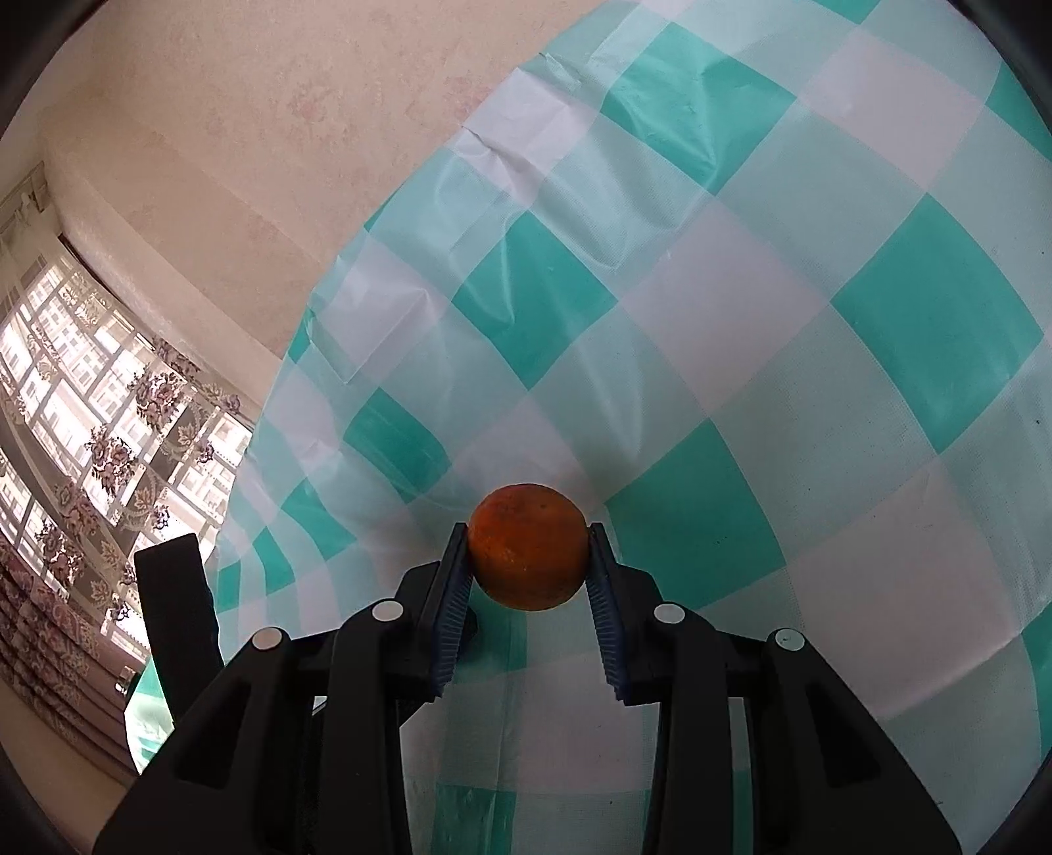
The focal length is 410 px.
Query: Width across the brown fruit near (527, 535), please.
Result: Close to 1.3 inches.
